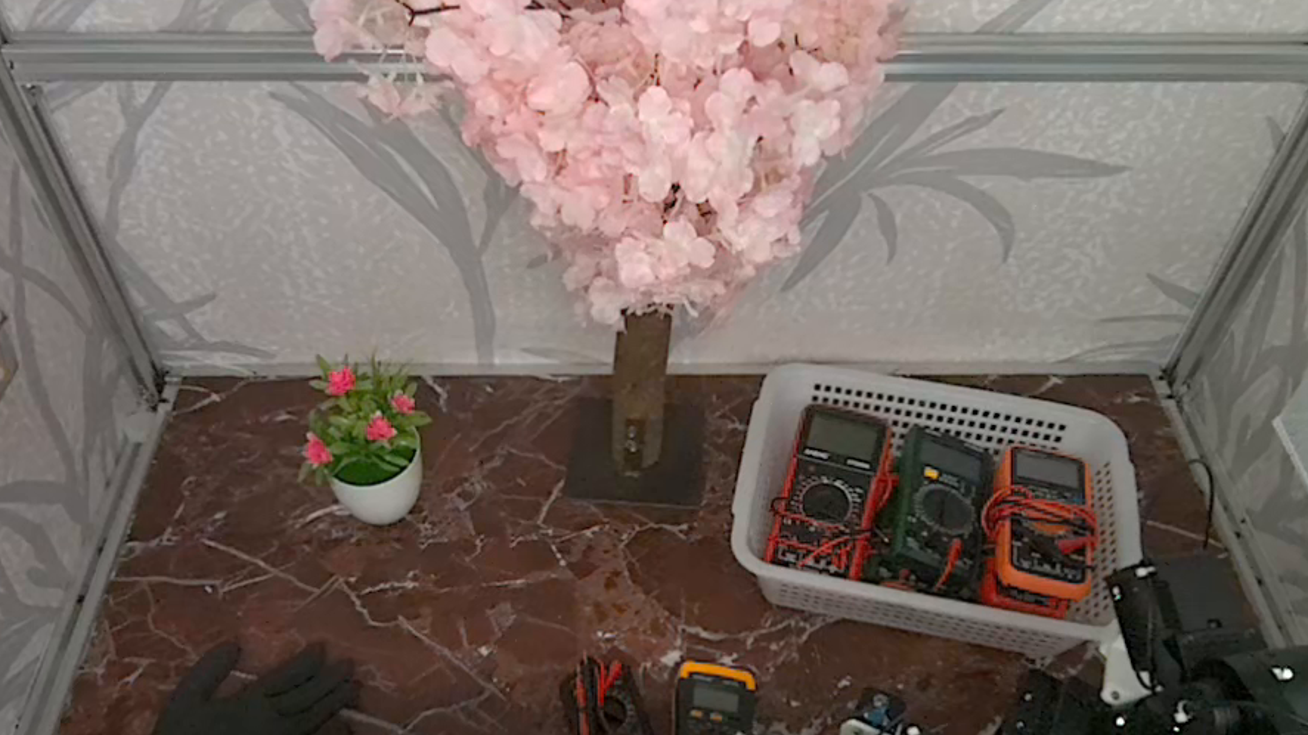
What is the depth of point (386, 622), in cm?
102.7
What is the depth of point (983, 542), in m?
1.007
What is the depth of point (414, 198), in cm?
109.7
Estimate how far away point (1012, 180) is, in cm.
109.0
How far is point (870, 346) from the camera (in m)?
1.246
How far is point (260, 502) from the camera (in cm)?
112.4
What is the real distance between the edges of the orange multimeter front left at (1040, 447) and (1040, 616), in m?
0.169
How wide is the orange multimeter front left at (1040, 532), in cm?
10.1
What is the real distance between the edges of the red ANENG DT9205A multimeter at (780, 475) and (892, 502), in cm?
10.7
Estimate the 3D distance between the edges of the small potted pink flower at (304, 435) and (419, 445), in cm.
10.5
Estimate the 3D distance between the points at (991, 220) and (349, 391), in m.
0.677
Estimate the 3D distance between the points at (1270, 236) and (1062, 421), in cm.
29.5
